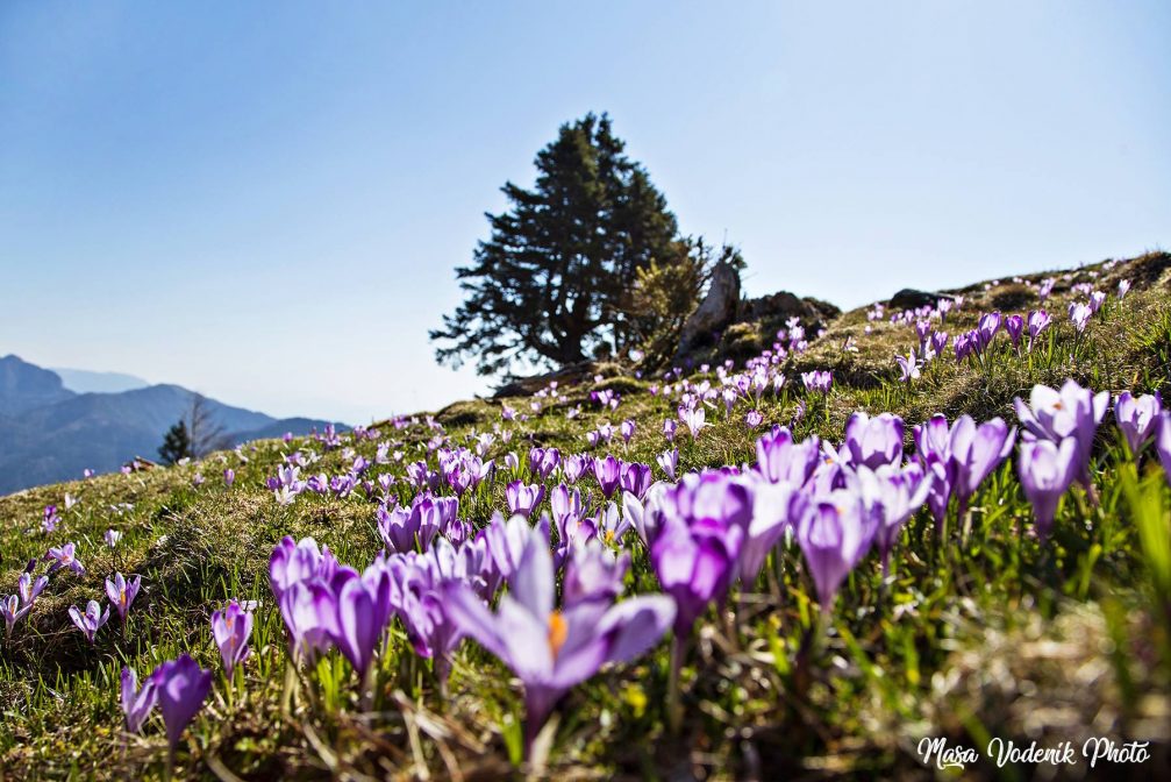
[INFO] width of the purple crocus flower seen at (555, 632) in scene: 0.07 m
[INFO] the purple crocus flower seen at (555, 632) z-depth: 0.24 m
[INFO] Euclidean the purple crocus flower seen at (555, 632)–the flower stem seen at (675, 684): 0.04 m
